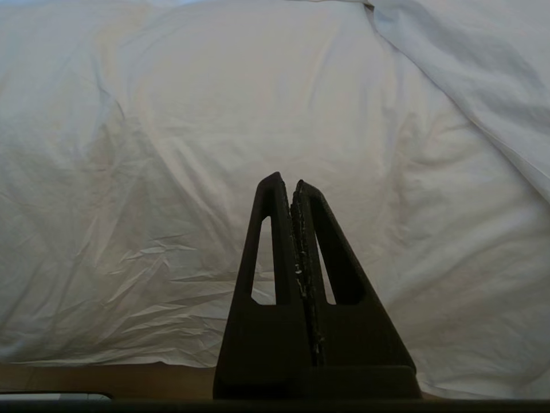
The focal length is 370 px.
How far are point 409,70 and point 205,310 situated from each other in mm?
368

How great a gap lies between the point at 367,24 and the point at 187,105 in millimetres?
251

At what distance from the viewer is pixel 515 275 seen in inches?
14.62

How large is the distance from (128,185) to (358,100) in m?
0.260

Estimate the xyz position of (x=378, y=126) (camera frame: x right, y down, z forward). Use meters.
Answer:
(0.103, -0.079, 0.370)

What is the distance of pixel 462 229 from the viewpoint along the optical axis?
0.362 metres

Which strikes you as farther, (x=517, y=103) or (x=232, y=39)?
(x=232, y=39)

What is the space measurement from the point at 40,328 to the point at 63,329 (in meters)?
0.031

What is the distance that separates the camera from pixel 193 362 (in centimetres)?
53.7

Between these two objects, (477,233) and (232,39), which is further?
(232,39)

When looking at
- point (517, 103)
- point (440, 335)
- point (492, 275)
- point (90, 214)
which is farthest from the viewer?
point (440, 335)

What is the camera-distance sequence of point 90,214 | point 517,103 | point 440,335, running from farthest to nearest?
point 440,335
point 90,214
point 517,103

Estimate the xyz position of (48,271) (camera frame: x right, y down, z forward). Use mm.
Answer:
(-273, 78, 433)

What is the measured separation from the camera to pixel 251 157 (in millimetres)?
371

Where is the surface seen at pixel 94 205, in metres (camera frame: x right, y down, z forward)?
(-0.203, -0.001, 0.406)

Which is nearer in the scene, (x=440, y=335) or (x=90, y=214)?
(x=90, y=214)

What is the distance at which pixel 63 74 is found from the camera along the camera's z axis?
415 millimetres

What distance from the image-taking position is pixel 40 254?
1.399ft

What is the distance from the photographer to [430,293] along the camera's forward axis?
391 millimetres

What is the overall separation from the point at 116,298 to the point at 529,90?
49.5cm

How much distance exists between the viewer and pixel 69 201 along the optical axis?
0.404 m

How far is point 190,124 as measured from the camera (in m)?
0.384

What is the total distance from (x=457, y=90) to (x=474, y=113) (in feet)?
0.093
